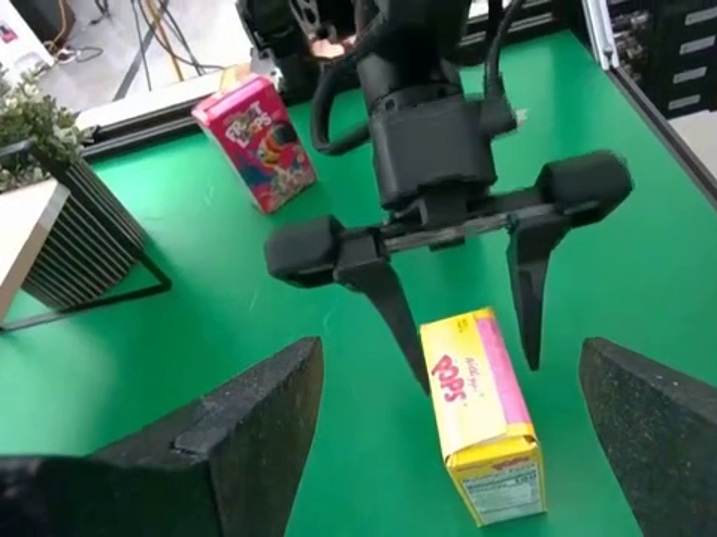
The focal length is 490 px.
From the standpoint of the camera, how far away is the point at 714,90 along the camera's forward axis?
0.657m

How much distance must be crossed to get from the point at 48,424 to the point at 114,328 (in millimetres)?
97

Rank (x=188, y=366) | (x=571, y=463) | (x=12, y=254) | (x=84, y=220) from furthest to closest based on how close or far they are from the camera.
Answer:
(x=84, y=220), (x=188, y=366), (x=12, y=254), (x=571, y=463)

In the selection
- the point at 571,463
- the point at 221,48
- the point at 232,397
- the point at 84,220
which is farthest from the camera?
the point at 221,48

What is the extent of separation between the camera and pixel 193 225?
1.853 feet

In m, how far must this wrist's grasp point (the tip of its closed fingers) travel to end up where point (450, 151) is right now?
0.150

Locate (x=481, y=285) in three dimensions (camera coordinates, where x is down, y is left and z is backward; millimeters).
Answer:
(14, -103, -396)

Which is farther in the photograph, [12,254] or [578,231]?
[578,231]

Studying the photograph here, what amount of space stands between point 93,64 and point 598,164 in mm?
3976

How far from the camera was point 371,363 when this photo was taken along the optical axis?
38.2 cm

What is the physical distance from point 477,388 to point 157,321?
36.9cm

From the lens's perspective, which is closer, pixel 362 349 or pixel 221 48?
pixel 362 349

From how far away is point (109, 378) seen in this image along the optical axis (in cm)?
45.7

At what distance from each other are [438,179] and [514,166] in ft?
0.884

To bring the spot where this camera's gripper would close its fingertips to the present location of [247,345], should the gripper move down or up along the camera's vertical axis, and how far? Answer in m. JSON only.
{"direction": "down", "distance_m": 0.047}

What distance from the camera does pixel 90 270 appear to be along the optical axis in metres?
0.514

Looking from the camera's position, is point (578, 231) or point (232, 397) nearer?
point (232, 397)

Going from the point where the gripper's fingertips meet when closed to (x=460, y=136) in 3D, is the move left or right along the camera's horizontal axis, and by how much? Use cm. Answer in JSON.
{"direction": "right", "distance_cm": 2.8}

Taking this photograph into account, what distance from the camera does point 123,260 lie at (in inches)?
21.17

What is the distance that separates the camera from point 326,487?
13.05 inches

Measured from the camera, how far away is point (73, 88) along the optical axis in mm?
3296

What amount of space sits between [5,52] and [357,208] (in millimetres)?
4059

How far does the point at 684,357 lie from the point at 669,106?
1.754 ft

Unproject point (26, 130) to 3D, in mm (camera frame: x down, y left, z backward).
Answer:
(-115, 275, -432)

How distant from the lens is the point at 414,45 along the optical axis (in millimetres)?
235

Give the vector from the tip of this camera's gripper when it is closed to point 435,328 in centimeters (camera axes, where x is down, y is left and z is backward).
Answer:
(1.0, -1.6, -12.8)

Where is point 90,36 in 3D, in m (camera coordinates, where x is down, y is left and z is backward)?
(-1.738, 1.991, -3.834)
